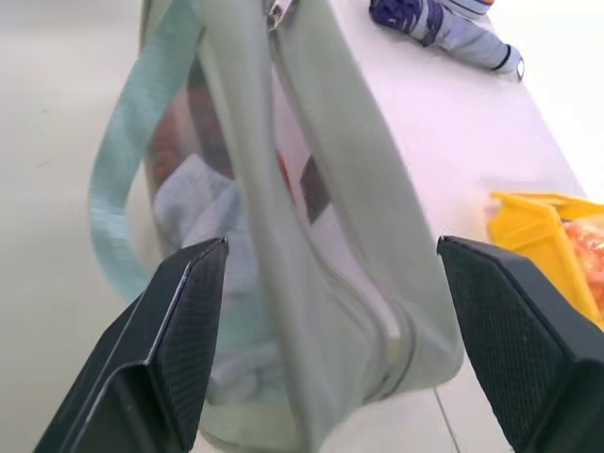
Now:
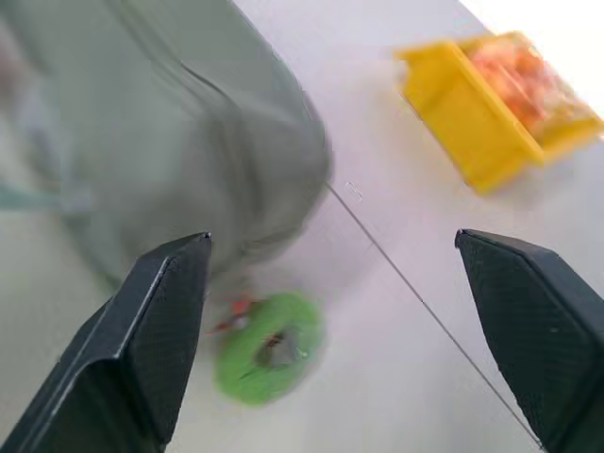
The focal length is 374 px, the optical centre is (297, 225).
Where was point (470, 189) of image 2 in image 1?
hidden
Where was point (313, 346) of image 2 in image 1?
out of view
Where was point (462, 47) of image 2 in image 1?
[560, 213]
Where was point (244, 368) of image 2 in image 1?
out of view
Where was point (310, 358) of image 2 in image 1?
out of view
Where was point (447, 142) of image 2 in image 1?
hidden
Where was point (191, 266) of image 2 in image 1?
on the gripper
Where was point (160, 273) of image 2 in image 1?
on the gripper
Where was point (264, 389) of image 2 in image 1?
out of view
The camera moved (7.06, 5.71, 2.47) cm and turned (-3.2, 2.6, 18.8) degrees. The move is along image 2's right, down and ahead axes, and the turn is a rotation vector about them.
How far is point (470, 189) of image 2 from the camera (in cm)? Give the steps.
Match in image 1: hidden, so can't triangulate
Depth by eye ~ 38.6 cm
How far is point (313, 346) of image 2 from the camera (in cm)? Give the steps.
Match in image 1: out of view, so can't triangulate
Depth by eye ~ 24.5 cm
